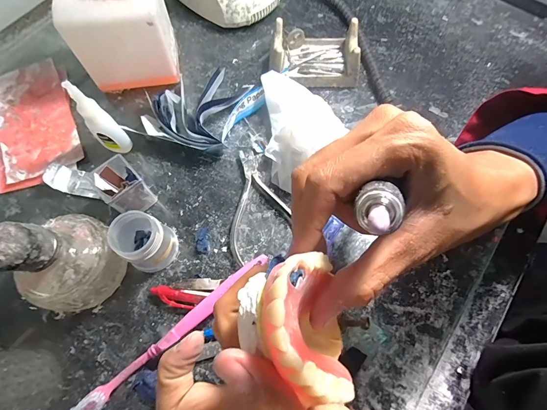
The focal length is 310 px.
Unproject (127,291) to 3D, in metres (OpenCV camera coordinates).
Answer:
(-0.130, 0.077, 0.279)

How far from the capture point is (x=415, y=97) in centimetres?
35.1

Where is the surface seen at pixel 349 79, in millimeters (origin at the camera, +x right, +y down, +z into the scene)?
(84, -139, 348)

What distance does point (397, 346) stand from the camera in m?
0.260

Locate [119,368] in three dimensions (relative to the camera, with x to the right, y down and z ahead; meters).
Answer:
(-0.125, 0.132, 0.254)

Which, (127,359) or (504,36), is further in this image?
(504,36)

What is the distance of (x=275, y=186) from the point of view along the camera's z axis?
0.313m

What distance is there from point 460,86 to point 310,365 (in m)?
0.371

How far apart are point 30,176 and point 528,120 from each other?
436 millimetres

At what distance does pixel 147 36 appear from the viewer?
11.51 inches

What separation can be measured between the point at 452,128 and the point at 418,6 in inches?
7.28

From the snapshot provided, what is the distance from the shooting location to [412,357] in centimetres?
25.7

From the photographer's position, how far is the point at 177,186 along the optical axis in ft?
1.030

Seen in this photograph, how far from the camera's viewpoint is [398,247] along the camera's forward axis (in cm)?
14.0

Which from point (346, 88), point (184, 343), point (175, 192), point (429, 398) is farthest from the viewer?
point (346, 88)

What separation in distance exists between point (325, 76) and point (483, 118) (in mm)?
160

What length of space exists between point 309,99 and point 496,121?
170 millimetres

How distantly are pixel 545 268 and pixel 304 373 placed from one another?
10.87 inches

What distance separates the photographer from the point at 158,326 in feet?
0.878

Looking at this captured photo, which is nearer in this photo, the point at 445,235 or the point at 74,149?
the point at 445,235

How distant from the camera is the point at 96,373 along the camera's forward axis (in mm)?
254

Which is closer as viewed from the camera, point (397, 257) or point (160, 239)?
point (397, 257)

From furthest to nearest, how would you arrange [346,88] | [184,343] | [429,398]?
[346,88], [429,398], [184,343]
